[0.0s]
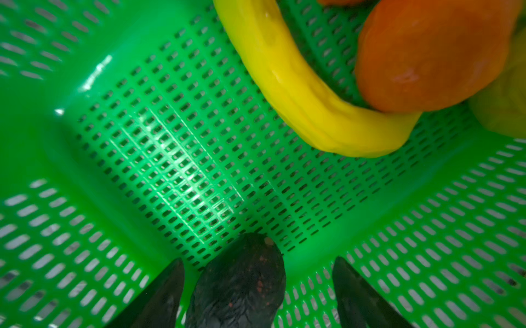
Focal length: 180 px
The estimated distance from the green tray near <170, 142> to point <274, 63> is 8 centimeters.
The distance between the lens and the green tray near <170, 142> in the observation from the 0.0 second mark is 13 centimeters.
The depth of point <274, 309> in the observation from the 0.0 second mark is 12 centimeters.
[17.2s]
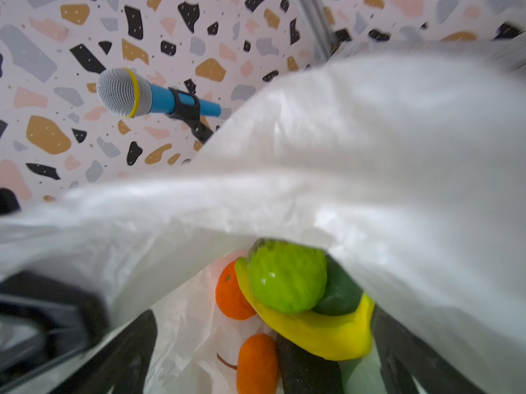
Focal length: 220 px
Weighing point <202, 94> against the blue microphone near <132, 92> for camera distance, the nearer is the blue microphone near <132, 92>.
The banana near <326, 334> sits 19 centimeters from the camera.
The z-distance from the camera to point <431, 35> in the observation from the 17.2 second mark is 36 centimeters.
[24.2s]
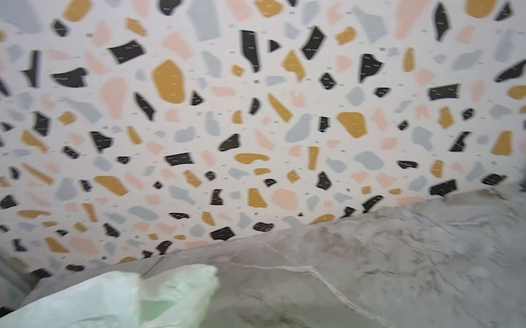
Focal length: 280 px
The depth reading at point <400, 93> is 46 centimeters.
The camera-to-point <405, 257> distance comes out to 44 centimeters.
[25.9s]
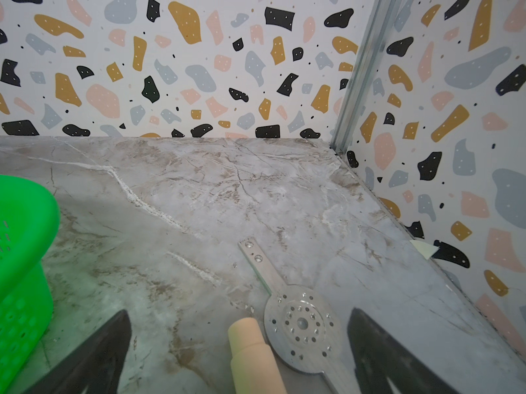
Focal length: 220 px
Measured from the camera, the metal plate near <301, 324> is 20 centimeters away.
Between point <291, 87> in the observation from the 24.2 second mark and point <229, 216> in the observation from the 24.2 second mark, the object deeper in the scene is point <229, 216> in the observation from the 24.2 second mark.
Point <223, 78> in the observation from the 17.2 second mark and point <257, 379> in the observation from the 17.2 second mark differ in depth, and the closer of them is point <257, 379> in the observation from the 17.2 second mark.
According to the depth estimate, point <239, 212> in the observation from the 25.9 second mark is 30 centimeters from the camera.
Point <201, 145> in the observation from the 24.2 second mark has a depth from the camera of 56 centimeters.
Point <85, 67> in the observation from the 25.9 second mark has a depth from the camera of 36 centimeters.
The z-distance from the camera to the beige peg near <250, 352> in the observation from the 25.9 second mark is 15 centimeters.
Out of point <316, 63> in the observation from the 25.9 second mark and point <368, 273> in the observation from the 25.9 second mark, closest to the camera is point <368, 273> in the observation from the 25.9 second mark.
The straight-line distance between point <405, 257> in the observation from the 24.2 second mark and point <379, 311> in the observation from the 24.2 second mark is 11 centimeters.
